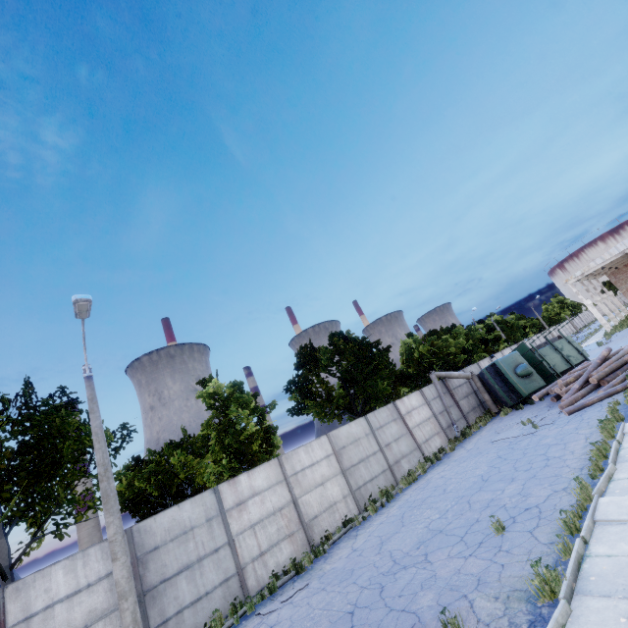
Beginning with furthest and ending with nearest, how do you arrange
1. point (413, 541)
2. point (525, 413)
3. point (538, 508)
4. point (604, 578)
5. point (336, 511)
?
point (525, 413) → point (336, 511) → point (413, 541) → point (538, 508) → point (604, 578)

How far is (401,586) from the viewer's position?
23.9 feet

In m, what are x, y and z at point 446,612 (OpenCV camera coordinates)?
(2.39, 5.38, 5.65)

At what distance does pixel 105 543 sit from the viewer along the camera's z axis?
9.53 meters

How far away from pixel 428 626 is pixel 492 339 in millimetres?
36469

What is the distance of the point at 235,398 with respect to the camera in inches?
619

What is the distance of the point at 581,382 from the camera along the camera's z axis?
1650 cm

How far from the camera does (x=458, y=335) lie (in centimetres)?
3155

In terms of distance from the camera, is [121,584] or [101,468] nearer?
[121,584]

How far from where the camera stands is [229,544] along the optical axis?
36.6ft

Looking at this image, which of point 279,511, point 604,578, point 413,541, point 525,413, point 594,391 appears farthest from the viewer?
point 525,413

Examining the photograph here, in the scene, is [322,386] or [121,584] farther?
[322,386]

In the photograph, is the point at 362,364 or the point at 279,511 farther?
the point at 362,364

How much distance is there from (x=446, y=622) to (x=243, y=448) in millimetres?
9917

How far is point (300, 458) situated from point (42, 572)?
8870 millimetres

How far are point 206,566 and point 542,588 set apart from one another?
392 inches

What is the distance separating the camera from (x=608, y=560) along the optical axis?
17.1 feet

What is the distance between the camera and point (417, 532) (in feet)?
31.8

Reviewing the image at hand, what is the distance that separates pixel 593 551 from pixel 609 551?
10.1 inches

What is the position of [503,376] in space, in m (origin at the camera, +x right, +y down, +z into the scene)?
(13.65, 4.48, 22.58)

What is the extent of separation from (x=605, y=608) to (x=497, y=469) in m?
8.01

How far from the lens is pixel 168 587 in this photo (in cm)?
977

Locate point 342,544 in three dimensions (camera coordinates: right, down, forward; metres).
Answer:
(1.08, 8.58, 11.70)
